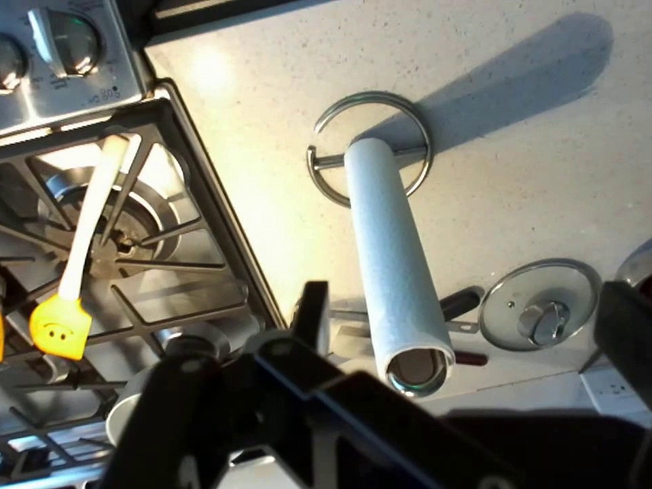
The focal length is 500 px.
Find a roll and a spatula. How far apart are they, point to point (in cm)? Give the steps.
Roll: at (413, 350), depth ≈ 31.8 cm
Spatula: at (60, 324), depth ≈ 57.8 cm
Offset in the image plane ≈ 38.6 cm
Depth offset = 57.8 − 31.8 = 26.0 cm
Total distance = √(offset in the image plane² + depth offset²) = √(38.6² + 26.0²) = 46.5 cm
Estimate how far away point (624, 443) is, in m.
0.088
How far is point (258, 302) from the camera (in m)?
0.617
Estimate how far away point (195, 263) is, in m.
0.562
